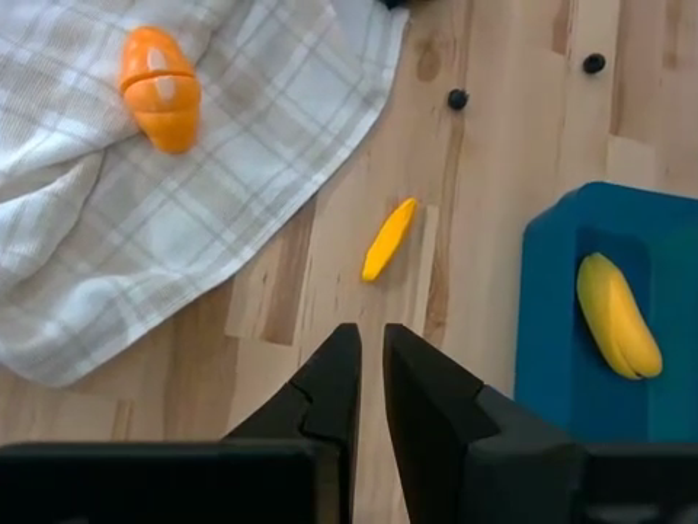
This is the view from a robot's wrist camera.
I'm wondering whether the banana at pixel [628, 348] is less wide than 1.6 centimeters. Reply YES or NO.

NO

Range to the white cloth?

26.4 centimeters

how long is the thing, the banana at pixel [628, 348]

9.0 centimeters

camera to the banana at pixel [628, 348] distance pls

31.8 centimeters

